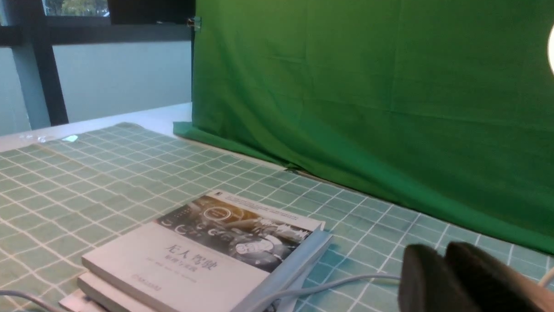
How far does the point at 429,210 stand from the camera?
69.0 centimetres

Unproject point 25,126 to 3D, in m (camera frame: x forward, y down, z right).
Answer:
(1.349, -0.094, -0.798)

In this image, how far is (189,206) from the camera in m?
0.597

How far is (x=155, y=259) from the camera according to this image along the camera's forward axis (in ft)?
1.561

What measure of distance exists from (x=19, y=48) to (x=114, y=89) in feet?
1.355

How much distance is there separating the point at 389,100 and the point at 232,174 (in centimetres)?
33.5

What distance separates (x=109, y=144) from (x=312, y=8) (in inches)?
21.57

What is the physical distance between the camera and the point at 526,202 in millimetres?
614

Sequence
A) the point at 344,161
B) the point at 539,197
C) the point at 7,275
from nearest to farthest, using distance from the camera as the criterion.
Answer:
the point at 7,275 < the point at 539,197 < the point at 344,161

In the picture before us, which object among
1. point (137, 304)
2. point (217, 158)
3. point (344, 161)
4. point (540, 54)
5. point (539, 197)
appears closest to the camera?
point (137, 304)

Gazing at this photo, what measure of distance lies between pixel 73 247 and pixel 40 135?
0.532 metres

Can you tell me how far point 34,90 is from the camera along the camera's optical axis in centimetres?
123.3

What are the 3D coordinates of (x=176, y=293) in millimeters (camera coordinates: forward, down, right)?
(421, 140, -101)

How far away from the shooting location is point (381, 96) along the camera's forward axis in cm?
70.1

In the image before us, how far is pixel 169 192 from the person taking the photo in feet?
2.419

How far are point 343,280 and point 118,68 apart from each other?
1.359 metres

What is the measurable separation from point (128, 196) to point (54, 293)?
260mm

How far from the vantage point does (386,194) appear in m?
0.734

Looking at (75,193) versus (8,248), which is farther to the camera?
(75,193)

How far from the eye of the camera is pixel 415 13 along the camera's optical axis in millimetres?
632

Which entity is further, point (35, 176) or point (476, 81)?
point (35, 176)

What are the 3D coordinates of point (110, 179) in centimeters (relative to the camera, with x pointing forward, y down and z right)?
(78.0, 4.4, -30.8)

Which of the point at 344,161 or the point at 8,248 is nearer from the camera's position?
the point at 8,248
